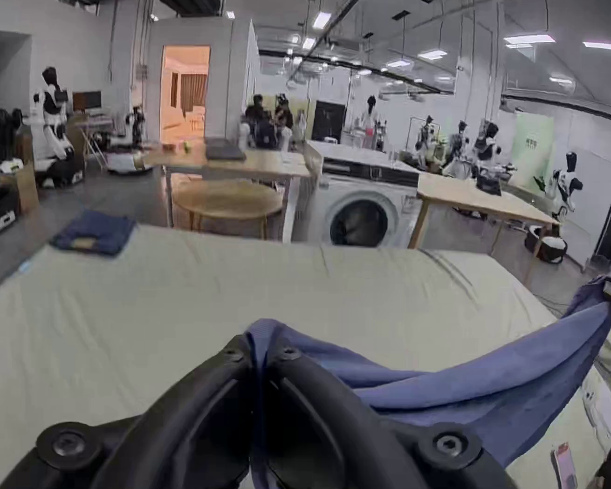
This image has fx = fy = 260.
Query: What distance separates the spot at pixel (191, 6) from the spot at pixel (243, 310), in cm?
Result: I'd say 596.4 centimeters.
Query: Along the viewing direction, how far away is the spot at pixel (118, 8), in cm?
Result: Its depth is about 294.5 centimeters.
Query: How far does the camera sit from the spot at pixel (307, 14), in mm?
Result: About 6124 millimeters.
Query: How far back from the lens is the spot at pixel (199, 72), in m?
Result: Its depth is about 4.963 meters.
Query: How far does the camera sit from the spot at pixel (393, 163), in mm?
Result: The depth is 1417 millimeters.
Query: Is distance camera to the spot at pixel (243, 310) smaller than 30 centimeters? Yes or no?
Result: No
